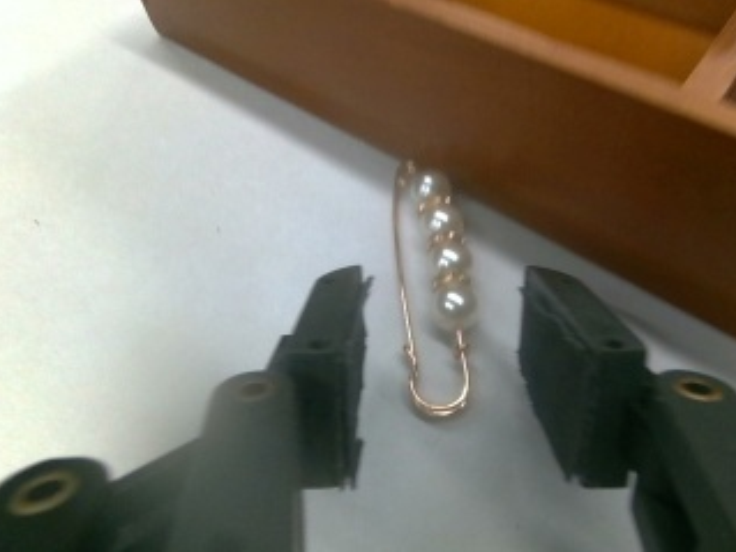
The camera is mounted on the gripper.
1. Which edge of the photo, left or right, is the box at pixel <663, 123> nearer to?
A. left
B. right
B.
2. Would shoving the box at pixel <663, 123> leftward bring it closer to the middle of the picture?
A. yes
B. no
A.
